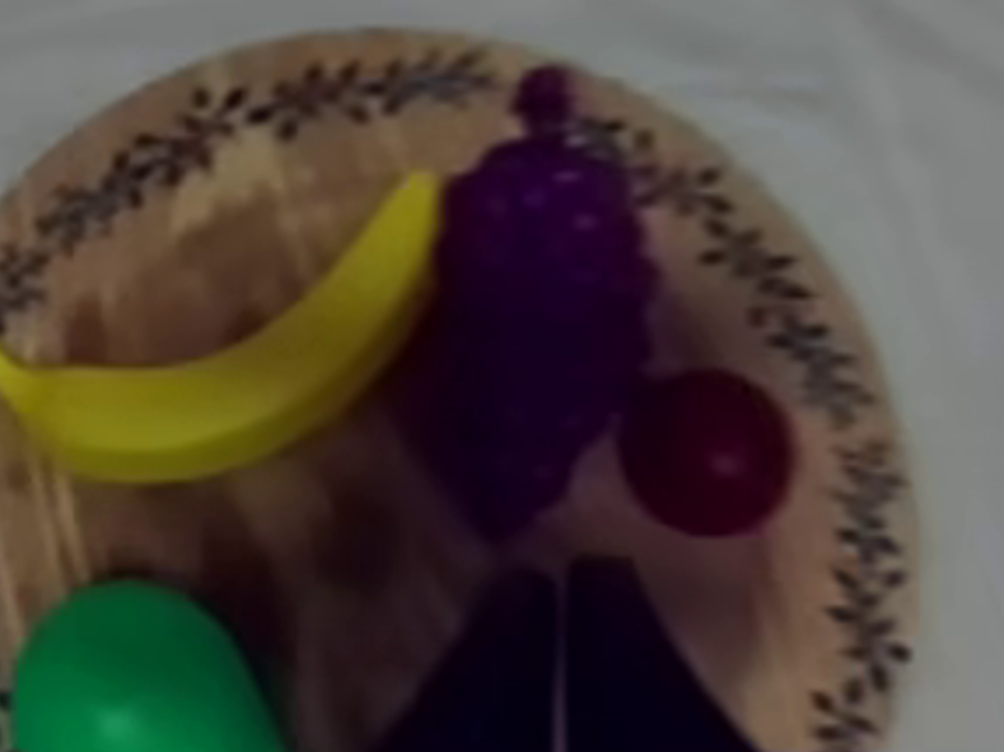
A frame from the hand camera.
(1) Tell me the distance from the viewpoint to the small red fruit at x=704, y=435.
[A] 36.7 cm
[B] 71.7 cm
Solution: [A] 36.7 cm
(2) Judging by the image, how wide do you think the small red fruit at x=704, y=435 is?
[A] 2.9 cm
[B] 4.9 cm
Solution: [B] 4.9 cm
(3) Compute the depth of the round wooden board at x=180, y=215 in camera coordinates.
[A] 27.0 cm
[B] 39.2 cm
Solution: [B] 39.2 cm
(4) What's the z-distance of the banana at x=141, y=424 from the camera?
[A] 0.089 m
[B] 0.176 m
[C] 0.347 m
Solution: [C] 0.347 m
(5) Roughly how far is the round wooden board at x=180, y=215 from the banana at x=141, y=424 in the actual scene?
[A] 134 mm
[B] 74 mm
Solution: [B] 74 mm
